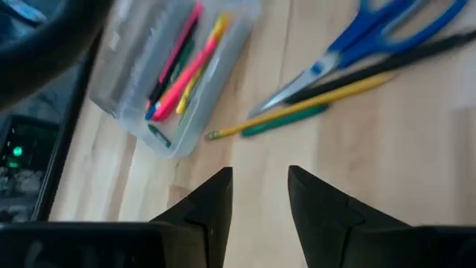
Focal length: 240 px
Input: If the black pen at (372, 71) slid a bit rightward in the camera's view, would the room between it and the gripper become smaller or larger?
Output: larger
Input: Shifting my gaze from the green pencil at (282, 121) to the black pen at (372, 71) in this shot, do my eyes move right or left?
Output: right
Input: Which direction, right or left, do you sweep the yellow pencil at (312, 104) to get it closer to the gripper, as the camera sees it?
Output: left
Input: If this photo were printed across a two-page spread, which page would the yellow pencil at (312, 104) be on, left or right?
Output: right
